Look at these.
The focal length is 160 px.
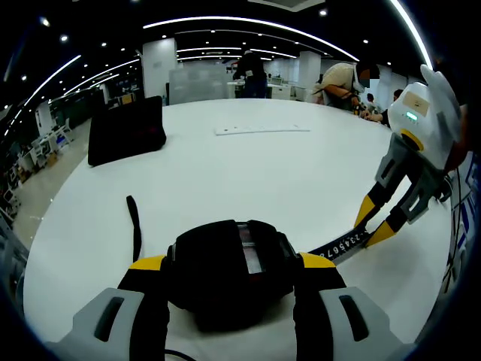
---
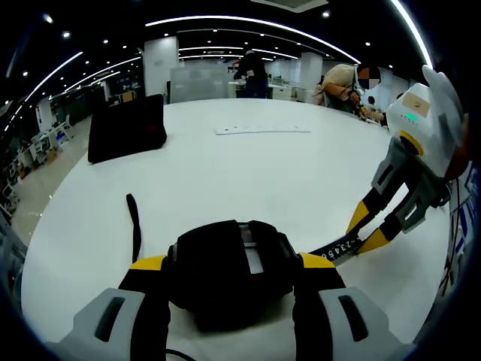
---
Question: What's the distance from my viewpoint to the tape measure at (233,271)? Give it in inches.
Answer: 2.7in.

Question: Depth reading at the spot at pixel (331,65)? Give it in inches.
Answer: 160.5in.

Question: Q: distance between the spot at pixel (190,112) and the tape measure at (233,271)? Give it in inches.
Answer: 27.6in.

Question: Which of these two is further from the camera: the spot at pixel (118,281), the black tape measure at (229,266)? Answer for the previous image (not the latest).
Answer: The spot at pixel (118,281).

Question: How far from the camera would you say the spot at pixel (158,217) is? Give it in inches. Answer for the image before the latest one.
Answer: 7.6in.

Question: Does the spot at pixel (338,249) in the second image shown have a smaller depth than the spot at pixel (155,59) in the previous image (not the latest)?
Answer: Yes.

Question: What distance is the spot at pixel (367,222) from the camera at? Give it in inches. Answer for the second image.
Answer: 5.7in.

